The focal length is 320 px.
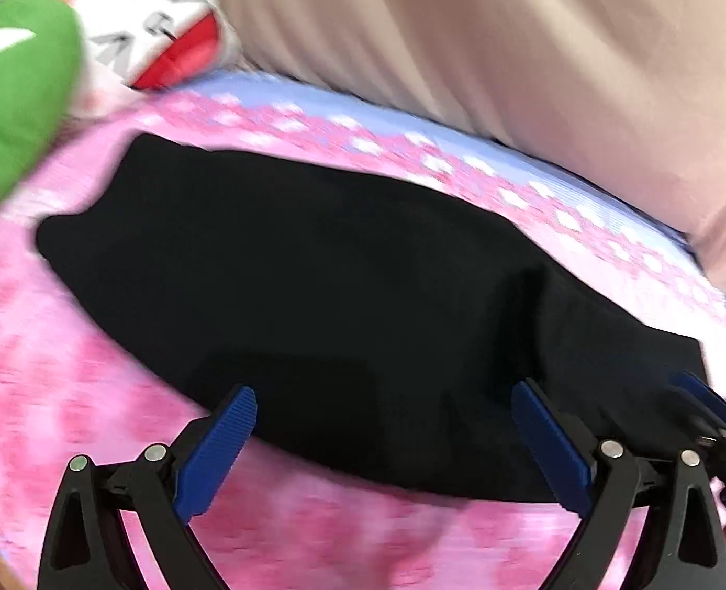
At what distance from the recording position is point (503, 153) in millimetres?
431

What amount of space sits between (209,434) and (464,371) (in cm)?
15.1

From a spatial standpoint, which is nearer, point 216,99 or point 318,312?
point 318,312

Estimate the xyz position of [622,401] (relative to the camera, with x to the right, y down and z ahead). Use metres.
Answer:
(0.207, 0.088, 0.187)

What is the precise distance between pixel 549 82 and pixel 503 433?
1.305ft

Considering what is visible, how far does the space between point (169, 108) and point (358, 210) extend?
1.249ft

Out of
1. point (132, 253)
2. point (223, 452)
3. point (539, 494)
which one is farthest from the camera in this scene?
point (132, 253)

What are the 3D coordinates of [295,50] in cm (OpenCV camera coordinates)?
(-11.5, -39.0, 39.9)

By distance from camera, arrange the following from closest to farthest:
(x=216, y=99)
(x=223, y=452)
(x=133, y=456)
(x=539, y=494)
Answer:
(x=223, y=452), (x=133, y=456), (x=539, y=494), (x=216, y=99)

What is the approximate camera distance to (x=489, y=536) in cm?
13.0

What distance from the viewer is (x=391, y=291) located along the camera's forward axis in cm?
21.1

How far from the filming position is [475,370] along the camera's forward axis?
0.618 feet

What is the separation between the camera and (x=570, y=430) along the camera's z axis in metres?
0.073

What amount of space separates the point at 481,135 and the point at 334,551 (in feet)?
1.747

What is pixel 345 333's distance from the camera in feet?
0.612

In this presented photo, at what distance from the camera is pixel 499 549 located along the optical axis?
0.125 m

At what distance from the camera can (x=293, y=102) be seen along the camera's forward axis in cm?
41.4

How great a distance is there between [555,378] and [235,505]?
21.3cm

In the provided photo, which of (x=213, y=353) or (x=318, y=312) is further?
(x=318, y=312)

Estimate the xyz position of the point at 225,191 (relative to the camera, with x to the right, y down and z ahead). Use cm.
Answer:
(-10.1, -7.4, 21.2)

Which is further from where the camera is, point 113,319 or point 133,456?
point 113,319

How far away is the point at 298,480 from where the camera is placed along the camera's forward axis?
0.139 metres

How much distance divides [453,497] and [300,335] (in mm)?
124
